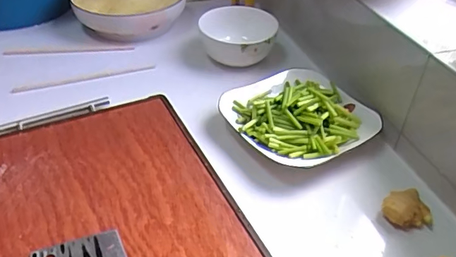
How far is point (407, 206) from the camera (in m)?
0.478
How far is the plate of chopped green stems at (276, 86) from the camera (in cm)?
58.2
